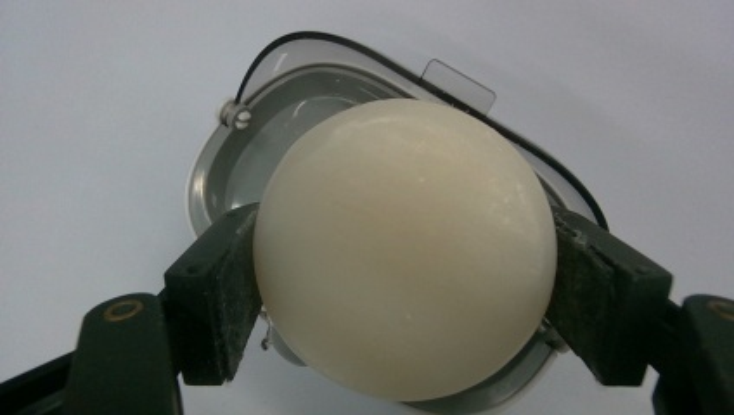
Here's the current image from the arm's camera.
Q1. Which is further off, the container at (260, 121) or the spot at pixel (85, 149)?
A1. the spot at pixel (85, 149)

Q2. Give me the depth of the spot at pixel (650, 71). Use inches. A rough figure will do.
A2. 6 in

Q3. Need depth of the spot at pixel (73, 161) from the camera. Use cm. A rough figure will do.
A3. 19 cm

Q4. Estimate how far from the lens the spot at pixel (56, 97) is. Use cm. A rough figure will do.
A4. 20 cm

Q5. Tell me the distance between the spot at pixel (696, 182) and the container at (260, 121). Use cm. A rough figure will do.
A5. 17 cm

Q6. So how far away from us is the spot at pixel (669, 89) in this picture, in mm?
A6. 147 mm

